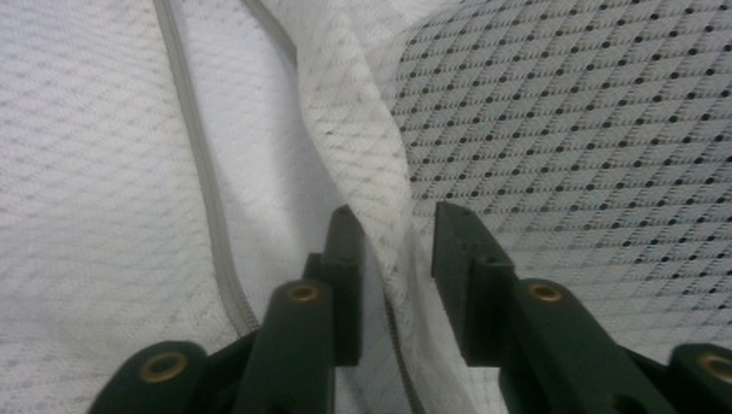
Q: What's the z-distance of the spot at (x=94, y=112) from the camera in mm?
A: It's roughly 134 millimetres from the lens.
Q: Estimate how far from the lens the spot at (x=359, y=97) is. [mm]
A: Maybe 127 millimetres.
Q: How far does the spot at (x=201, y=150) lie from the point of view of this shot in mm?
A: Looks like 139 millimetres.
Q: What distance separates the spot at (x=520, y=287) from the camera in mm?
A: Its depth is about 72 millimetres.
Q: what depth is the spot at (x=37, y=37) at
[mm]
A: Close to 142 millimetres.
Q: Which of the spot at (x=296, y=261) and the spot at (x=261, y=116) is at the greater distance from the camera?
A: The more distant is the spot at (x=261, y=116).
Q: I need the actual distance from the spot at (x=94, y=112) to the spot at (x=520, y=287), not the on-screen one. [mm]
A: roughly 150 millimetres
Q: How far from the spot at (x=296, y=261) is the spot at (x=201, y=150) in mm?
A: Looks like 60 millimetres.
